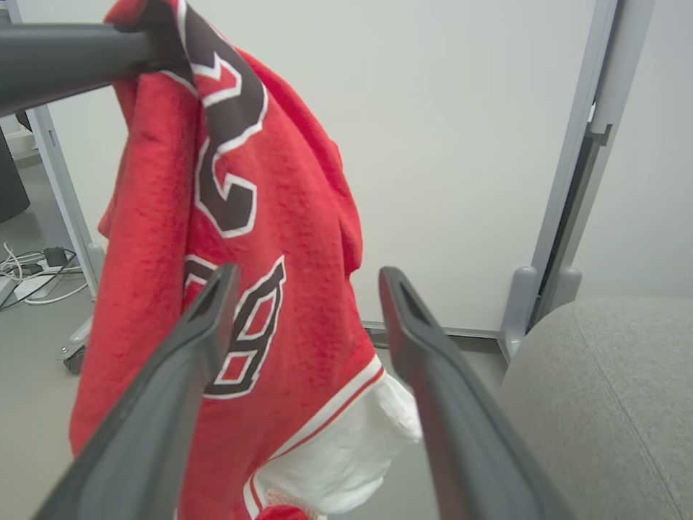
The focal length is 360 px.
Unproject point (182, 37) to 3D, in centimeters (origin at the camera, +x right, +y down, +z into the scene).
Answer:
(-4.8, -6.5, 9.7)

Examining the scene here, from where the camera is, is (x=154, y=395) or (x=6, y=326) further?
(x=6, y=326)

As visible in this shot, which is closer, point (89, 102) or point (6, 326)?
point (89, 102)

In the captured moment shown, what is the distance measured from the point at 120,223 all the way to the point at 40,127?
0.80 m

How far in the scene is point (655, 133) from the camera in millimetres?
561

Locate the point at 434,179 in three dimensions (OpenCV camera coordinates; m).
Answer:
(0.152, -0.141, 0.633)

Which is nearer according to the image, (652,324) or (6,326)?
(652,324)

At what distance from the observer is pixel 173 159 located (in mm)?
110

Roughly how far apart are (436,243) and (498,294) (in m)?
0.17

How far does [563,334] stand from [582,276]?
0.36m

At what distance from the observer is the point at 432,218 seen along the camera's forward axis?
0.67m

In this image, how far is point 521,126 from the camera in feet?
1.90

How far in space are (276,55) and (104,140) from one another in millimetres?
393

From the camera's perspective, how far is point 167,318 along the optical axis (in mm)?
115

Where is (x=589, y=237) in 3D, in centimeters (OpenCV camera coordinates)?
(42.9, -3.9, 65.8)

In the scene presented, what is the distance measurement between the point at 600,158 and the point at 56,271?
1.48 meters

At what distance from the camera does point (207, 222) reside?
4.64 inches

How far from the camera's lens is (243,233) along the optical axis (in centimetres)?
11.9

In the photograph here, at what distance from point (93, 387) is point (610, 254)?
31.16 inches

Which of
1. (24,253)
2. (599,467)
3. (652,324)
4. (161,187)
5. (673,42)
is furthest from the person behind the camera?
(24,253)

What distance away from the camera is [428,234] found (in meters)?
0.68

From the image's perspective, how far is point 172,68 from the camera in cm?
10.8

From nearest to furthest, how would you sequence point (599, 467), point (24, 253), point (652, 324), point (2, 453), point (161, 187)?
1. point (161, 187)
2. point (599, 467)
3. point (652, 324)
4. point (2, 453)
5. point (24, 253)
